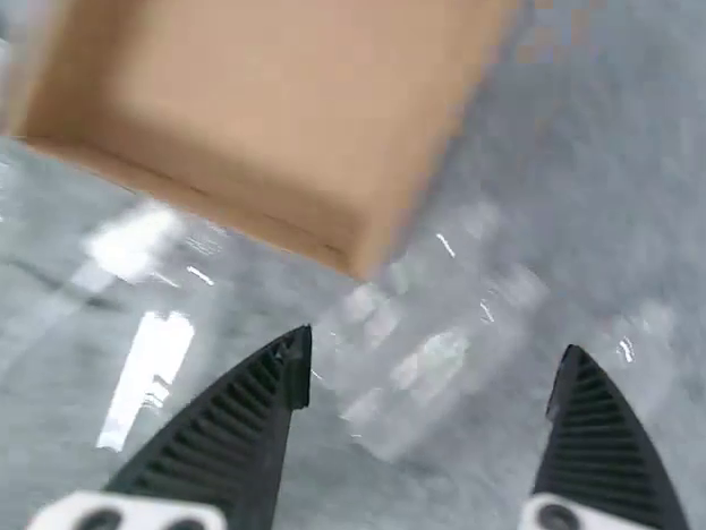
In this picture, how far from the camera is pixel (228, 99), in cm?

I'd estimate 26.2 centimeters.

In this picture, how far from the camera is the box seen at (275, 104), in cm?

I'd estimate 26.3 centimeters.

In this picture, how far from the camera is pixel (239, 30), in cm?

I'd estimate 25.8 centimeters.

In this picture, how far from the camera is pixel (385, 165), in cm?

I'd estimate 26.8 centimeters.

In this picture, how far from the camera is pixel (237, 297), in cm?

I'd estimate 26.7 centimeters.

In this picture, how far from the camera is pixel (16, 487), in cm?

I'd estimate 27.9 centimeters.

